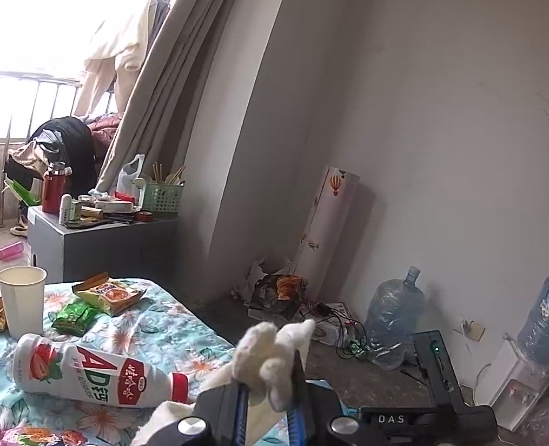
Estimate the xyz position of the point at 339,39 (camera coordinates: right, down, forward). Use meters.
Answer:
(0.384, -1.111, 1.744)

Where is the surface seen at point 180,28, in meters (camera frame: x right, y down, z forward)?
(-0.402, -0.905, 1.287)

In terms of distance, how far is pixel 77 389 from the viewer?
0.261 metres

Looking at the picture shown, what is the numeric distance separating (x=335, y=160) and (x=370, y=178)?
22.0 centimetres

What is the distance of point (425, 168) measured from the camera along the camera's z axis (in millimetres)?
1578

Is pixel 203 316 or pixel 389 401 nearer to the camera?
pixel 389 401

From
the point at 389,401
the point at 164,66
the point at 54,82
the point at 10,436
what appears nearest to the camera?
the point at 10,436

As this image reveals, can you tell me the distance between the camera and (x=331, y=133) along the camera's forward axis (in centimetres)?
181.1

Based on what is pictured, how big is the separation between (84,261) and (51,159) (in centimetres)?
60.5

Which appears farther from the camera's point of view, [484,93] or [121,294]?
[484,93]

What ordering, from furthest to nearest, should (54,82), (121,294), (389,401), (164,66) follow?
(54,82), (164,66), (389,401), (121,294)

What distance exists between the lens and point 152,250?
1319mm

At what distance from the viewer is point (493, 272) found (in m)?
1.416

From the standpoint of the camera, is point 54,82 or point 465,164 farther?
point 54,82

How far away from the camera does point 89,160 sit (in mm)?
1433

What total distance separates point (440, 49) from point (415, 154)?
0.644 m

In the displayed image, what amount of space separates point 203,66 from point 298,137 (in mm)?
644

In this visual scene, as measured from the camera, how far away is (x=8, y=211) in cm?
175.8

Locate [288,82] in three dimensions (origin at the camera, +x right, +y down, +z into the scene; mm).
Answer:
(70, -694, 1539)

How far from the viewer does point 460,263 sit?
150.5cm

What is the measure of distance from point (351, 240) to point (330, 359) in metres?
0.666

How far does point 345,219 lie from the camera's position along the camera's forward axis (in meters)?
1.662

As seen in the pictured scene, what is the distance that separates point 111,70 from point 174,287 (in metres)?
1.493
